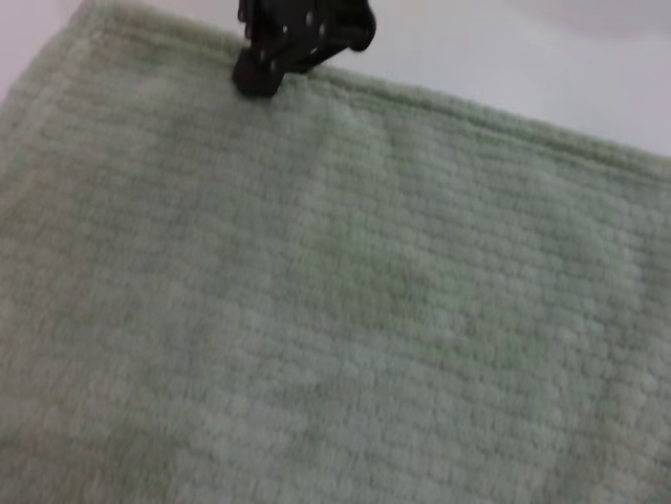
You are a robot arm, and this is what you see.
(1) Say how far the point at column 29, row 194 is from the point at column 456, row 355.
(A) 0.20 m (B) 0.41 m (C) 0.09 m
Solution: (A)
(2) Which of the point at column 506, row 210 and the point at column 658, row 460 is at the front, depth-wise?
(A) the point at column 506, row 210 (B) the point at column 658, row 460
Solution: (B)
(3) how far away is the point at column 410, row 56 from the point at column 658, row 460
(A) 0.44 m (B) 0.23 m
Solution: (B)
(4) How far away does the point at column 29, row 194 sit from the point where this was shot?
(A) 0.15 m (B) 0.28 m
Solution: (B)
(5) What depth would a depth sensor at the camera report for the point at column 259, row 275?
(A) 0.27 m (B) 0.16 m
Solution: (A)
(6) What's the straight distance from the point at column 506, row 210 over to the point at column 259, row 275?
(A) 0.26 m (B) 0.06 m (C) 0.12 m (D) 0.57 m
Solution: (C)
